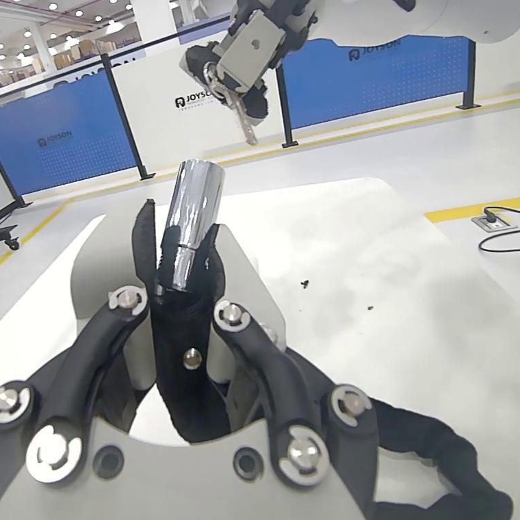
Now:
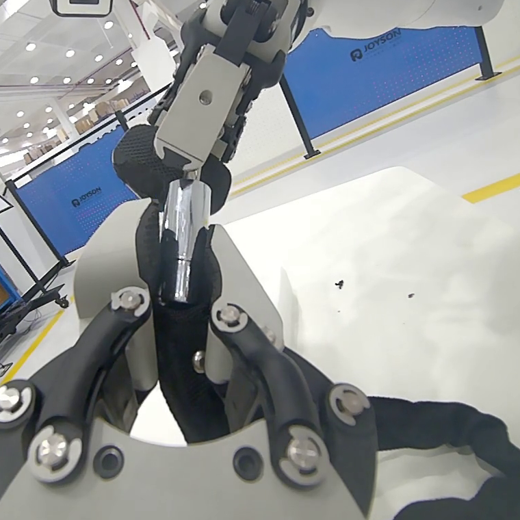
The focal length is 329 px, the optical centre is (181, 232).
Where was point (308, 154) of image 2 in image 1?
[286, 143]
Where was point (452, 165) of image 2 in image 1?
[415, 184]
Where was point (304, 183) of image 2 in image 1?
[277, 172]
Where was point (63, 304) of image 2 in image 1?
[13, 246]
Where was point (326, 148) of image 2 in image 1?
[304, 141]
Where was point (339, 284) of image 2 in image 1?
[304, 283]
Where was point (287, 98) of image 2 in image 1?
[279, 85]
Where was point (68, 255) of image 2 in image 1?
[25, 196]
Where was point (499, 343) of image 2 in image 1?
[445, 368]
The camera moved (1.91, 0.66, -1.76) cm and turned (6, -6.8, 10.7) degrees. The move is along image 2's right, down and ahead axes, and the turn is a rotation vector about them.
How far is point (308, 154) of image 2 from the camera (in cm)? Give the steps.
In image 1: (286, 143)
Lens distortion: small
Without the rotation = (286, 143) rotated by (-6, 6.8, -10.7) degrees = (311, 154)
Disparity in x = 311 - 308 = 3 px, too small to triangulate
Depth ~ 280.1 cm
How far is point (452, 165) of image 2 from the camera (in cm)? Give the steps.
In image 1: (415, 184)
Lens distortion: too large to triangulate
Depth ~ 161.8 cm
